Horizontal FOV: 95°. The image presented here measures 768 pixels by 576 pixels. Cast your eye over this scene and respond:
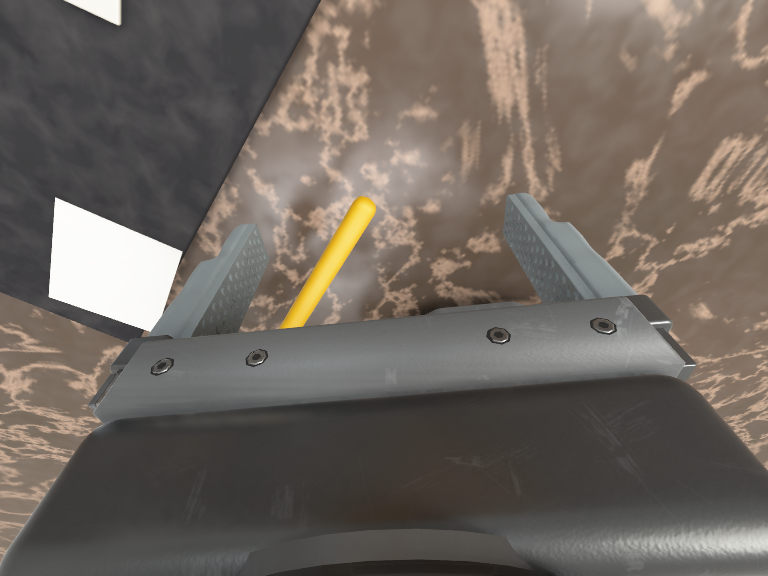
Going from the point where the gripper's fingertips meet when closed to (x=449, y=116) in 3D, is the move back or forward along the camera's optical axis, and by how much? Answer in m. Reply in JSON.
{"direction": "forward", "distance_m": 0.312}

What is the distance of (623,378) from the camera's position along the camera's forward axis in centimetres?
6.1

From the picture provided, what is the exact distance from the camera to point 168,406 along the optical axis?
0.219 feet

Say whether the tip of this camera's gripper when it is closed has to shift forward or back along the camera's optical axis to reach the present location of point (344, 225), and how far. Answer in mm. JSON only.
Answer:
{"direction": "forward", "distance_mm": 153}

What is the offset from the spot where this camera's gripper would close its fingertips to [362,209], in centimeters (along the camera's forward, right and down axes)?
(14.2, -1.8, -4.0)

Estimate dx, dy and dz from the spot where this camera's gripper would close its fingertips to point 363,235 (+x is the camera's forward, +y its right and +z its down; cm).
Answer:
(42.0, -3.3, -6.0)

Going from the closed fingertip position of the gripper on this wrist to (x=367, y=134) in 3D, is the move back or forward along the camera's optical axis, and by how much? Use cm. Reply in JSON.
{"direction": "forward", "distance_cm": 32.4}

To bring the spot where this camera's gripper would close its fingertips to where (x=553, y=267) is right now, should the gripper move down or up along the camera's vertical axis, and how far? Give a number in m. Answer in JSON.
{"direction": "down", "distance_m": 0.021}

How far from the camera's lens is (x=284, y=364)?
72mm

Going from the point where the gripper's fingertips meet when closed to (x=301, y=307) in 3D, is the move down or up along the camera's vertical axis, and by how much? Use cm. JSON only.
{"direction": "down", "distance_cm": 4.8}

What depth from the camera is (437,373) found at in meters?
0.07

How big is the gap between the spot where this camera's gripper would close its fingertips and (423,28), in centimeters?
37.9

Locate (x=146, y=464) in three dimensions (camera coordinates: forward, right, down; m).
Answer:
(0.057, -0.039, 0.029)

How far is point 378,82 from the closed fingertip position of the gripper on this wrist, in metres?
0.37

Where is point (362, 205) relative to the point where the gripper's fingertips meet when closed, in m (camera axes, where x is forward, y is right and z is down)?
(0.141, -0.017, -0.044)

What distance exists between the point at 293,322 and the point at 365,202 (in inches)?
6.24

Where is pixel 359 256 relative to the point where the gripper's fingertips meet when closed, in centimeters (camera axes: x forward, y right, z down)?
(44.5, -4.1, -2.7)

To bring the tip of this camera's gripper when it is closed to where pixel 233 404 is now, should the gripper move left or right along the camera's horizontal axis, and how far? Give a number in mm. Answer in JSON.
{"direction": "left", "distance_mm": 27}

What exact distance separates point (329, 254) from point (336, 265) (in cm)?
1.3
